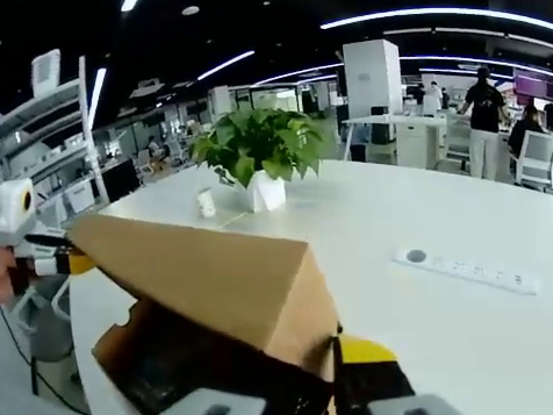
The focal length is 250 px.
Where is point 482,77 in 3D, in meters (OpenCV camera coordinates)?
(2.055, -1.438, 1.597)

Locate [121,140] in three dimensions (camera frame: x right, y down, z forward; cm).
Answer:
(-394.6, -169.8, 509.0)

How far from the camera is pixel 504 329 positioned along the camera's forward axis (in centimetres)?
19.4

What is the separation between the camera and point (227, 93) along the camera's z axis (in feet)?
19.251

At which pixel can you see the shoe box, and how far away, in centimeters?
(155, 370), 24.5 centimeters

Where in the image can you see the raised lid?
(206, 276)

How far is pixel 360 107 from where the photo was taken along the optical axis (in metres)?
4.893

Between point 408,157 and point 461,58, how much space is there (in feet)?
14.286

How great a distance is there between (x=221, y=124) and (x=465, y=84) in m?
6.764

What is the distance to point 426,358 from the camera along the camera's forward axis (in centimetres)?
21.5

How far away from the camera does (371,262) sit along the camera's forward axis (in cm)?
41.8

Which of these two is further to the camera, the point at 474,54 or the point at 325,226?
the point at 474,54

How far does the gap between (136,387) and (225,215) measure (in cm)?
56.4

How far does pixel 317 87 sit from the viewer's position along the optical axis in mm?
5629

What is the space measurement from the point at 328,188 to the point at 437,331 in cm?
60.6

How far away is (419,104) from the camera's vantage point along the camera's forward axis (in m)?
4.433

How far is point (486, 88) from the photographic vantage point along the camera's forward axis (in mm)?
1579

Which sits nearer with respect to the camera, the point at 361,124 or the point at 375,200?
the point at 375,200

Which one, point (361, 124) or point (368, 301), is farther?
point (361, 124)
